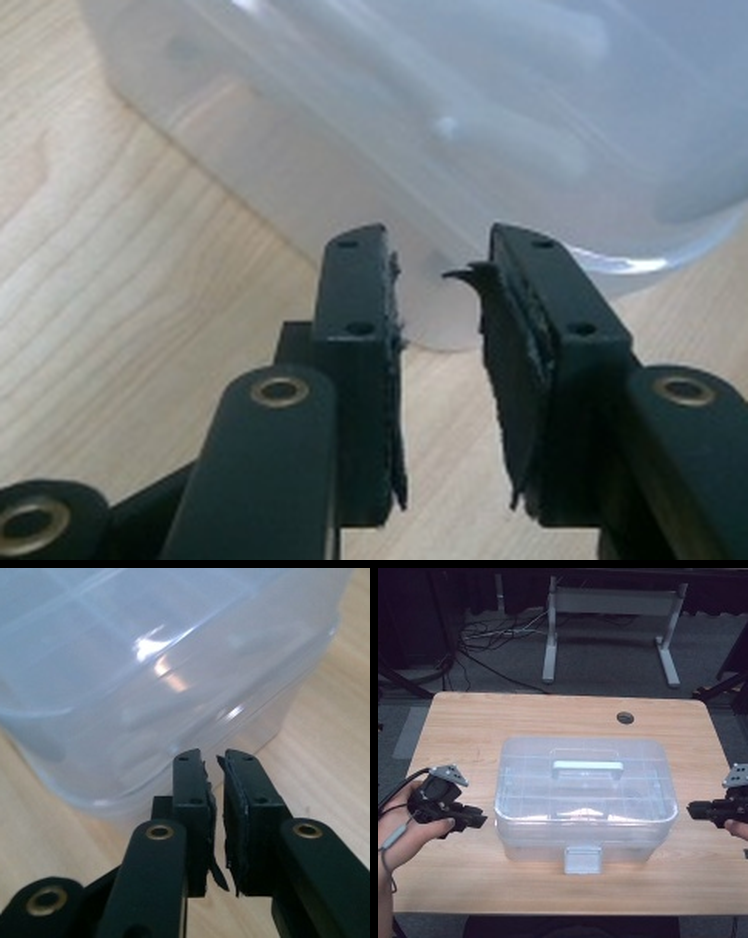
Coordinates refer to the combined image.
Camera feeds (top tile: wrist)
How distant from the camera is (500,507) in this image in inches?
8.81

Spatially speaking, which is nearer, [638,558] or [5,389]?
[638,558]

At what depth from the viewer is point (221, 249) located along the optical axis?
0.231 m

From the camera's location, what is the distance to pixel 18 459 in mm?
205

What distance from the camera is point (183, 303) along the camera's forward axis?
0.225 m

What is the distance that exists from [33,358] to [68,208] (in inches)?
1.95

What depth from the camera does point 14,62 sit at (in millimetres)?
237

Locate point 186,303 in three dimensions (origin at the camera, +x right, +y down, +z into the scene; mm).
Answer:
(-61, 8, 225)

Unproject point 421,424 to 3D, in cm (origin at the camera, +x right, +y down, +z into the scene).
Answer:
(1.6, 4.8, 22.7)

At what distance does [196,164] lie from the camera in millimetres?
238

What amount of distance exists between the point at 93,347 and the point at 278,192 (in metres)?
0.076

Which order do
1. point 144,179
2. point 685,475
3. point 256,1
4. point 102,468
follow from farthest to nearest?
1. point 144,179
2. point 102,468
3. point 256,1
4. point 685,475

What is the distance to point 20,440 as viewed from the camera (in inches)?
8.12

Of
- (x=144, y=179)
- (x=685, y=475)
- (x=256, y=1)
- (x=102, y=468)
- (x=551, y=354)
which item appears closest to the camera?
(x=685, y=475)

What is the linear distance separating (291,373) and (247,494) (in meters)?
0.020

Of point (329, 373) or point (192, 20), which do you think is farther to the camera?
point (192, 20)

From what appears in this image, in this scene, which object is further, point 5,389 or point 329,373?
point 5,389

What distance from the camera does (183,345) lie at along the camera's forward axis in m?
0.221

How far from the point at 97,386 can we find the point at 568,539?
0.159 metres

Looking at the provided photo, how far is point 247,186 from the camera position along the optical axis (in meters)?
0.222

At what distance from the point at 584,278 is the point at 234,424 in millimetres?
52

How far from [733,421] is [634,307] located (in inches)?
7.54

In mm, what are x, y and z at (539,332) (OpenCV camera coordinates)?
(21, 7, 87)
